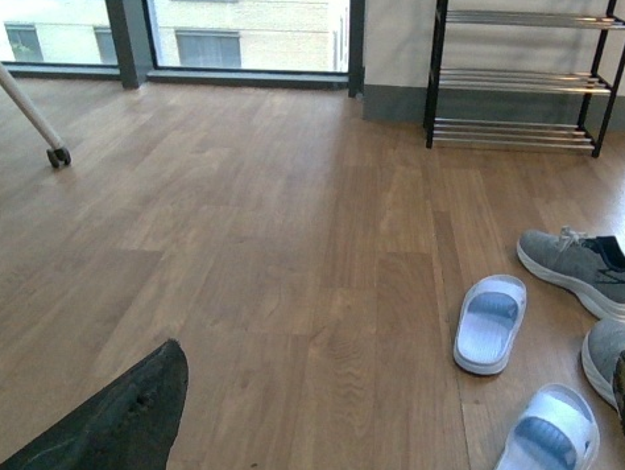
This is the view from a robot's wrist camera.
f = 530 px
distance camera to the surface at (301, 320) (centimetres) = 85.0
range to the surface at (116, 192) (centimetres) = 127.7
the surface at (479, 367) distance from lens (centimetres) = 74.1
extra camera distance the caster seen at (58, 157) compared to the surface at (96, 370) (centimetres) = 68.4
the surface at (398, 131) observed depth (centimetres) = 161.5
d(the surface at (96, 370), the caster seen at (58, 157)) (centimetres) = 87.4
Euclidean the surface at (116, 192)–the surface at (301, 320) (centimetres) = 66.0
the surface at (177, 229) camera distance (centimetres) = 112.0
